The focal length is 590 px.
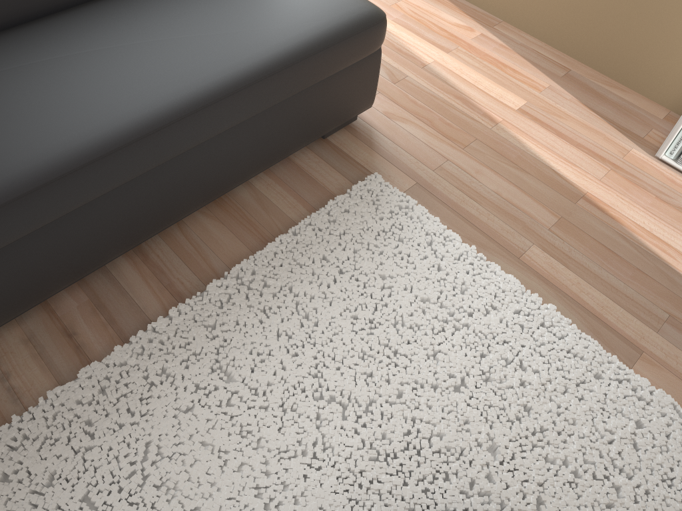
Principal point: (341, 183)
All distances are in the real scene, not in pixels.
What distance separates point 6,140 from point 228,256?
0.66m

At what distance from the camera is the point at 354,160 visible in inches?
80.2

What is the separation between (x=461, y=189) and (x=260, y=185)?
675mm

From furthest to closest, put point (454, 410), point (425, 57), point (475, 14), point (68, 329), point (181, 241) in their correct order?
point (475, 14) → point (425, 57) → point (181, 241) → point (68, 329) → point (454, 410)

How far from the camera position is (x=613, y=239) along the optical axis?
189 cm

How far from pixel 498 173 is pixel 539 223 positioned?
239 mm

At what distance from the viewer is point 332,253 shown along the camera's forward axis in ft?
5.63

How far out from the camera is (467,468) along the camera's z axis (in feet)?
4.40

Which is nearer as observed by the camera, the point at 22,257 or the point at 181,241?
the point at 22,257

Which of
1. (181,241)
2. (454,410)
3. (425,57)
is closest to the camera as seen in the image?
(454,410)

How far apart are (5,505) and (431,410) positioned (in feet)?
3.12

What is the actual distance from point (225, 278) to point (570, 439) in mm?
974

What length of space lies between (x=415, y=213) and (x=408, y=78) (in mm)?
744

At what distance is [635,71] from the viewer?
94.7 inches

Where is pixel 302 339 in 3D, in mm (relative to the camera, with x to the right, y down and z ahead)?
(-101, 406, 1524)

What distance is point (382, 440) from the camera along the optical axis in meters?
1.37

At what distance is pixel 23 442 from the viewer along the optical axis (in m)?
1.30

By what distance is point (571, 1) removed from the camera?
2461 mm

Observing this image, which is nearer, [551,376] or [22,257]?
[22,257]

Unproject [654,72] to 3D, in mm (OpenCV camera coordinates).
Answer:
(1256, -445, 2349)

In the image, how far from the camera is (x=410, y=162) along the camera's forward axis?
2.05 meters

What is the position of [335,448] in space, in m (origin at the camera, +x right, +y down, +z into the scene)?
(-0.01, 0.61, 1.34)

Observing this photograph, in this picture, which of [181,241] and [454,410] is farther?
[181,241]
